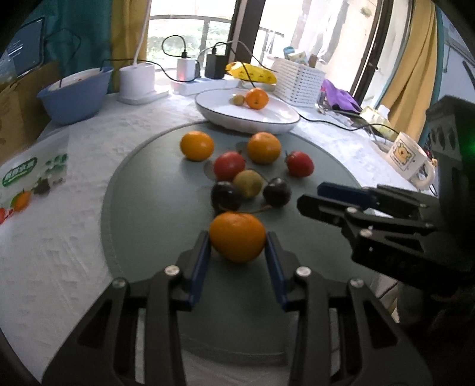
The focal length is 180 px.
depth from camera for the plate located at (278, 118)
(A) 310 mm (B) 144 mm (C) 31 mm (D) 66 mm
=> A
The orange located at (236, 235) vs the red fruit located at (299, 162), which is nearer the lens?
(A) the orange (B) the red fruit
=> A
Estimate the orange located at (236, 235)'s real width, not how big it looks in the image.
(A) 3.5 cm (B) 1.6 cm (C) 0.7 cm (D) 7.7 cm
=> A
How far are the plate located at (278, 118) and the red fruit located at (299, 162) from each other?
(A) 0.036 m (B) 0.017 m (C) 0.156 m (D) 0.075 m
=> C
